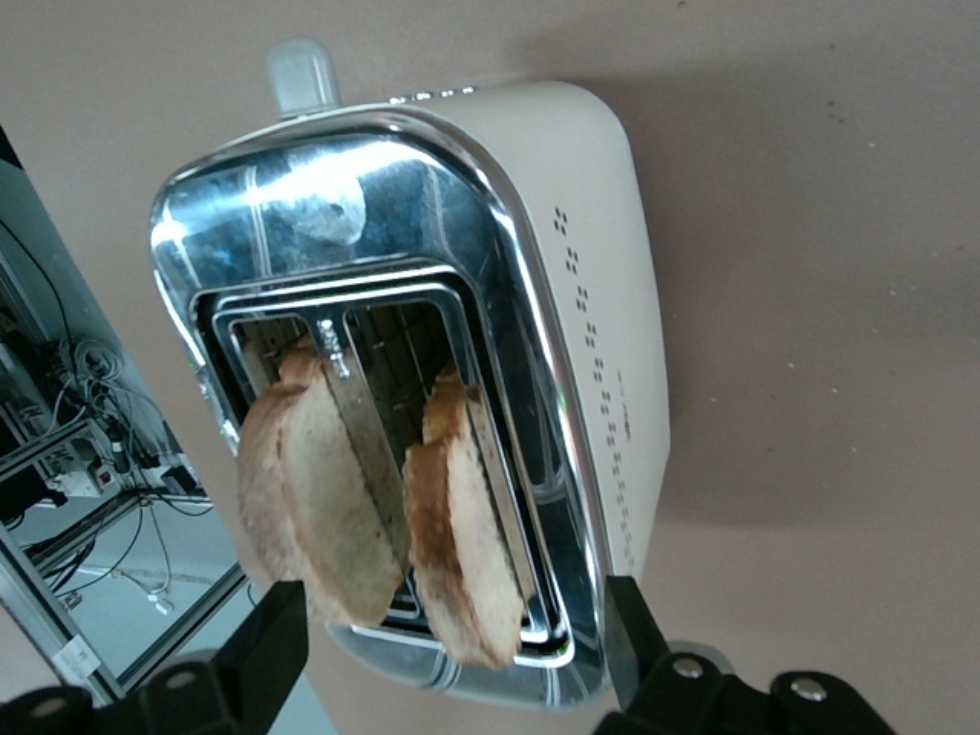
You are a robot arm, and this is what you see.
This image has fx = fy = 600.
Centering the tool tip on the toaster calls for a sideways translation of 10 mm left.
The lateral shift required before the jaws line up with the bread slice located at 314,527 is 49 mm left.
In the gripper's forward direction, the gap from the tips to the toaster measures 10 mm.
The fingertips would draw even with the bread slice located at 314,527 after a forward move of 31 mm.
